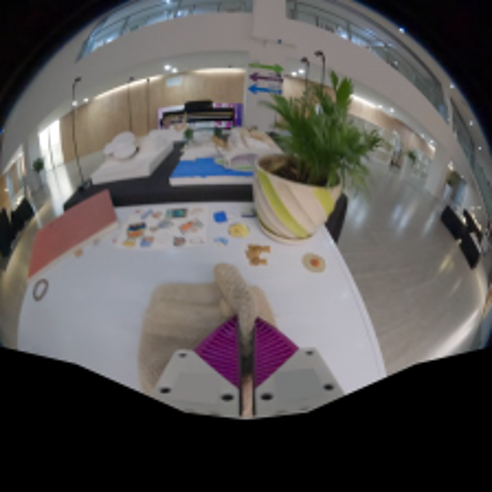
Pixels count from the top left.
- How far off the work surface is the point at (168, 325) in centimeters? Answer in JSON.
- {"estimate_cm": 4.3}
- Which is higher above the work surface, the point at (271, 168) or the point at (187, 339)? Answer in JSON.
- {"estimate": "point at (271, 168)"}
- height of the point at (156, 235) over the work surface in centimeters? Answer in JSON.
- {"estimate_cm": 0.0}
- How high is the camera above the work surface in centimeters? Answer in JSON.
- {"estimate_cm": 26.9}
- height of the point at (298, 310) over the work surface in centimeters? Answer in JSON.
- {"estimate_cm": 0.0}
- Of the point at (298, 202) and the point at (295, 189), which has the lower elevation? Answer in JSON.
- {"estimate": "point at (298, 202)"}
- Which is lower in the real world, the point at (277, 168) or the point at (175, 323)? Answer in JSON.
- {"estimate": "point at (175, 323)"}
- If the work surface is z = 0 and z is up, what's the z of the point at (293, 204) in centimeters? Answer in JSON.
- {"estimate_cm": 11.2}
